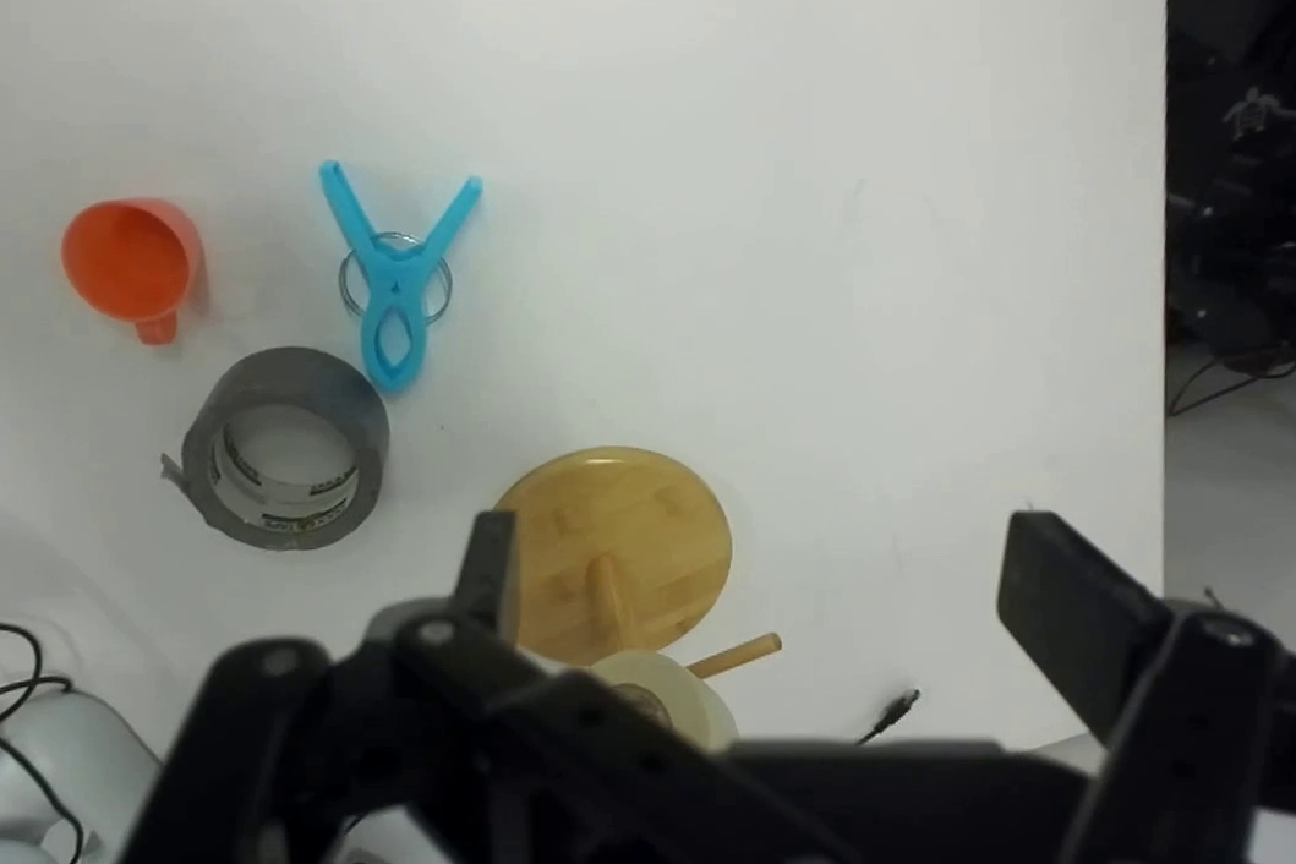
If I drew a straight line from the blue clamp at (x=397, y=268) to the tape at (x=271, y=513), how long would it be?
I get 16.0 cm.
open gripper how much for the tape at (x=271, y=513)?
Roughly 10.3 cm.
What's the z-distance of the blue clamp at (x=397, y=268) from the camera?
Its depth is about 45.6 cm.
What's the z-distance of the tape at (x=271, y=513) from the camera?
Roughly 50.5 cm from the viewpoint.
